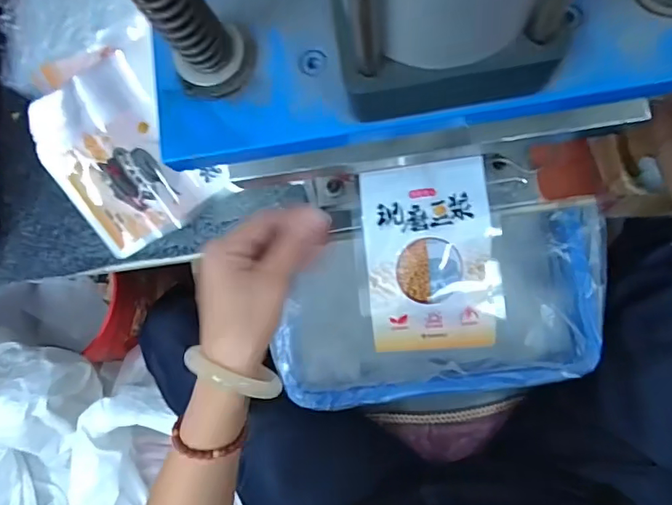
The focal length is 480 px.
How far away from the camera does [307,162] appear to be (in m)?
0.284

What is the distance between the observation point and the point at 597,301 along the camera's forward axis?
52.3 centimetres

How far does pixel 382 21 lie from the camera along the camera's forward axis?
0.158m

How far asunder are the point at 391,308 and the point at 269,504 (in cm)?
32.9

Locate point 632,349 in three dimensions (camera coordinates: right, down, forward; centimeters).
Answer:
(32.1, 10.5, 52.1)

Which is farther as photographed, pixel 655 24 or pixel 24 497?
pixel 24 497

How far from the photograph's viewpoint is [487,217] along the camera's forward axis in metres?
0.357

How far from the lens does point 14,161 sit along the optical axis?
474 mm

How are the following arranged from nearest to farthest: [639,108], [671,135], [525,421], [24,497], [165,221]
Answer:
1. [639,108]
2. [671,135]
3. [165,221]
4. [525,421]
5. [24,497]

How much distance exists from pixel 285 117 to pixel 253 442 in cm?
46.0

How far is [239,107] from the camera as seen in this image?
7.87 inches

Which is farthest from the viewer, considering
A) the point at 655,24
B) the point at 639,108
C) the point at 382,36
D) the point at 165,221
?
the point at 165,221

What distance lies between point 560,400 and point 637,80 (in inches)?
18.16

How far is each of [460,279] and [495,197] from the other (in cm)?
10.2

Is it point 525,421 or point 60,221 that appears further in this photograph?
point 525,421

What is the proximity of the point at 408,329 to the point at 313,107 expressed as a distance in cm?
22.6

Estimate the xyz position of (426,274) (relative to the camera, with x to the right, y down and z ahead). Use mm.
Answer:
(69, 17, 365)

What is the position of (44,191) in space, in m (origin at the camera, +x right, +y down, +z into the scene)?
(-0.283, -0.059, 0.467)

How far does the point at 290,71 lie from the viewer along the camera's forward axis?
7.86 inches

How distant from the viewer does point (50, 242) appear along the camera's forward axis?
0.457 metres

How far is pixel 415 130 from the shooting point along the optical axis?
0.652 ft

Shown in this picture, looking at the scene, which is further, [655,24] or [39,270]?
[39,270]

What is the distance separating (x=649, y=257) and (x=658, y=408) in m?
0.163
